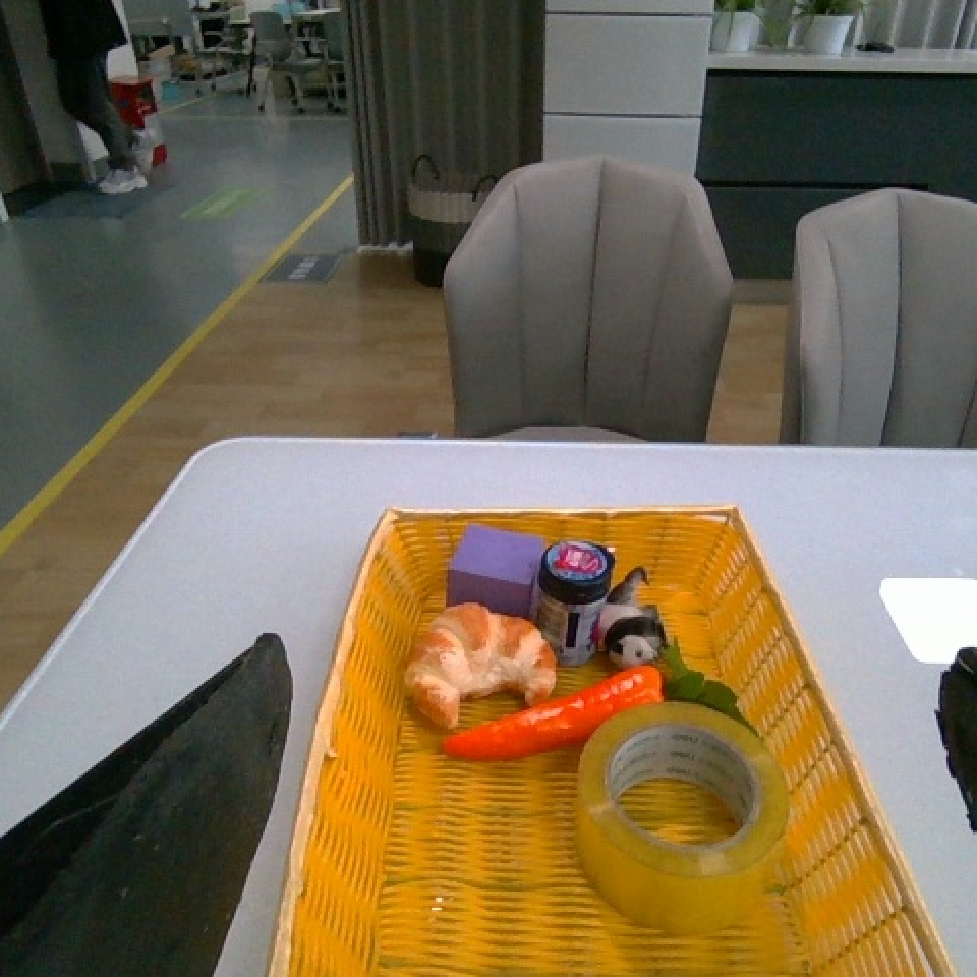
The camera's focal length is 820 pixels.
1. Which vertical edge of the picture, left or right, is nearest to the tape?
Right.
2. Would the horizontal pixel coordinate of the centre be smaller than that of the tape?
Yes.
